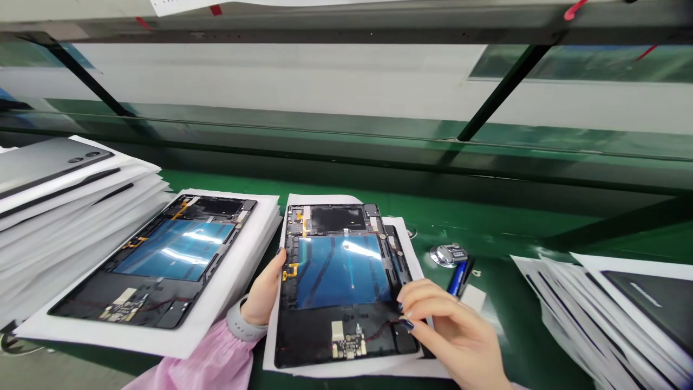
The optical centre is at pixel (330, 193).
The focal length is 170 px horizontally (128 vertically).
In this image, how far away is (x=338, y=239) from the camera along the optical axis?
25.7cm

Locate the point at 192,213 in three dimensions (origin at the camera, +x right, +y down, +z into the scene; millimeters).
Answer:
(-259, 50, 316)

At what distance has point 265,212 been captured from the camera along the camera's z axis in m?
0.320

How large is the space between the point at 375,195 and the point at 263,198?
1.055 ft

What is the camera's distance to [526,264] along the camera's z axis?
1.048 feet

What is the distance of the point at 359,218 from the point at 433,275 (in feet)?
0.740

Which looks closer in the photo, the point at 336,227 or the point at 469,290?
the point at 336,227

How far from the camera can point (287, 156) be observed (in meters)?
0.696

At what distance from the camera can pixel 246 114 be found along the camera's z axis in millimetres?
1310

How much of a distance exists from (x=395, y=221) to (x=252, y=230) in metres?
0.288

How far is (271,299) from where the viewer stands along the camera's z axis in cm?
20.9

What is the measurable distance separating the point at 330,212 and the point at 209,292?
21.3 cm

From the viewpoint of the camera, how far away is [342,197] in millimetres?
311

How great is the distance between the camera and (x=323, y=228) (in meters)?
0.265

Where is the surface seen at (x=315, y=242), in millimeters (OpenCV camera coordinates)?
(-21, 98, 252)

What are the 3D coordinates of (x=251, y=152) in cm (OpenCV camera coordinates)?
(-33.8, -23.5, 72.7)

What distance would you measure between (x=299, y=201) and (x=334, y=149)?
0.570 metres

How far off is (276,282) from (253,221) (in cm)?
14.0

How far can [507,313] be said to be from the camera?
0.913 feet
